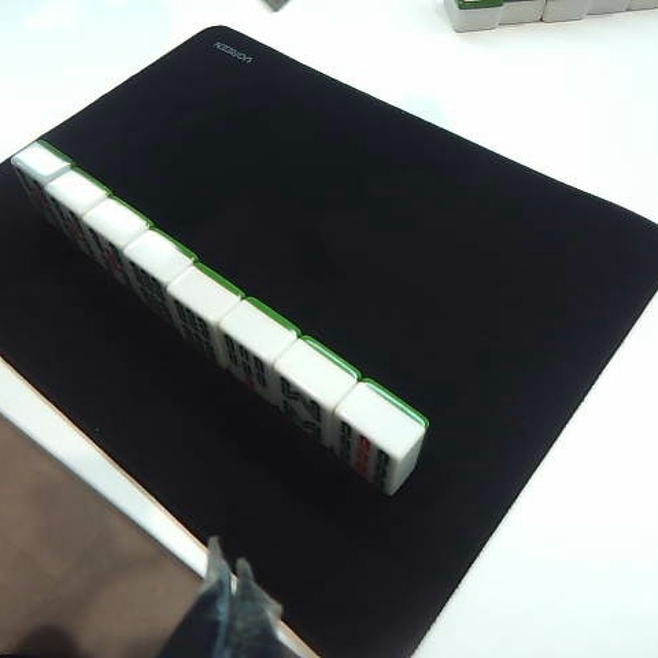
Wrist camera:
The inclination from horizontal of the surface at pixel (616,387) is 0°.
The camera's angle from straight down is 34°.
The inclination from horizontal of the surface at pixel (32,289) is 1°.
